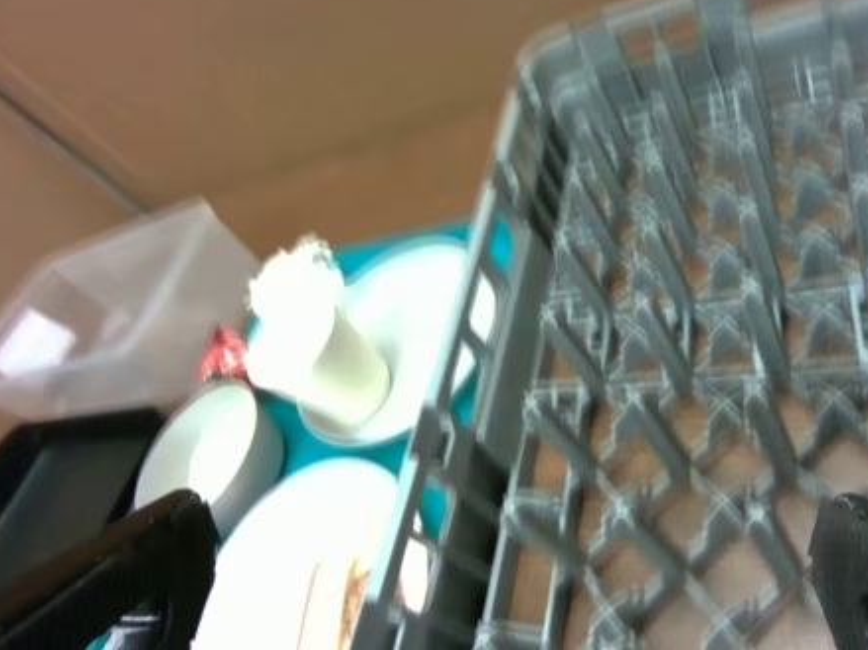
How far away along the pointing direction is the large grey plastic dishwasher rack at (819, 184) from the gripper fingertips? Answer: 32.5 cm
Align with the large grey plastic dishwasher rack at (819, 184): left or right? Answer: right
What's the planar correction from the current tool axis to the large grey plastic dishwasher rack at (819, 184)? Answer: 19.1 cm right / 3.5 cm down
